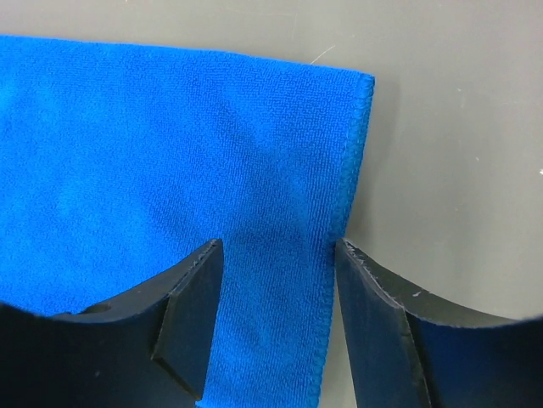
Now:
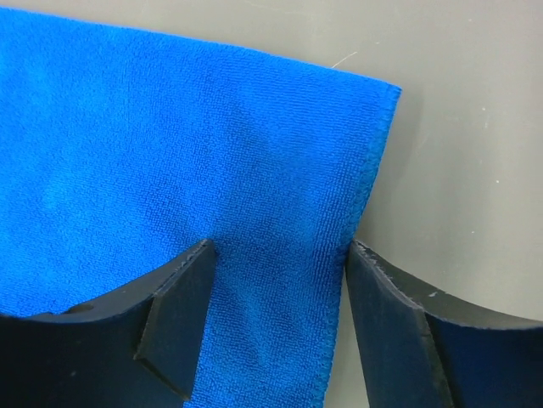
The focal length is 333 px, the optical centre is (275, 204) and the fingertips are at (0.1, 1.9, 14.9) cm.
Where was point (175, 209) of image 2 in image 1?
[175, 206]
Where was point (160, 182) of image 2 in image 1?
[160, 182]
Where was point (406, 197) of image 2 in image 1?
[392, 177]
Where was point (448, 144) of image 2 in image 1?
[427, 125]
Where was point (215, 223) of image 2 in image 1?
[213, 215]
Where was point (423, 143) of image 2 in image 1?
[404, 125]
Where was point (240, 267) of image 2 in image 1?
[240, 256]
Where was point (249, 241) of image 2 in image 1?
[245, 230]
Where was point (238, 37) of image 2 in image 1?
[222, 42]
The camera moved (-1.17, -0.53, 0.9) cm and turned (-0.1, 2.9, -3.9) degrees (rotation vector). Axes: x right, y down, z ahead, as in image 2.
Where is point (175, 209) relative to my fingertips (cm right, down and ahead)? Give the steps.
Same point in image 1: (175, 206)
Lens distortion: small
With the camera's turn undone = (175, 206) rotated by (0.1, -2.9, 3.9) degrees = (156, 198)
Shift in x = 156 − 175 = -19 px
Pixels from centre = 156 − 275 = -119 px
Depth = (focal length × move right − pixels from centre × move ahead) / shift = (333 × (-1.17) − (-119) × 0.9) / (-19) = (-389.61 − (-107.1)) / (-19) = -282.51 / (-19) = 14.9 cm
Right of the camera = (x − centre x) × depth / focal length = (175 − 275) × 14.9 / 333 = -4.5 cm
Down from the camera = (y − centre y) × depth / focal length = (209 − 204) × 14.9 / 333 = 0.2 cm
From the fingertips = (right, down, depth) − fingertips = (-4.5, 0.2, 14.9) − (0.1, 1.9, 14.9) = (-4.6, -1.7, 0.0) cm
Between the fingers? maybe
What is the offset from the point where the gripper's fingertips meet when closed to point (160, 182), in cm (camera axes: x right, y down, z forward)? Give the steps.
Same point in image 1: (160, 182)
Lens distortion: small, but the point shifts too little to triangulate reliably
Estimated depth ≈ 15.5 cm
Right of the camera = (x − centre x) × depth / focal length = (160 − 275) × 15.5 / 333 = -5.4 cm
Down from the camera = (y − centre y) × depth / focal length = (182 − 204) × 15.5 / 333 = -1.0 cm
From the fingertips = (right, down, depth) − fingertips = (-5.4, -1.0, 15.5) − (0.1, 1.9, 14.9) = (-5.5, -2.9, 0.6) cm
Between the fingers? no
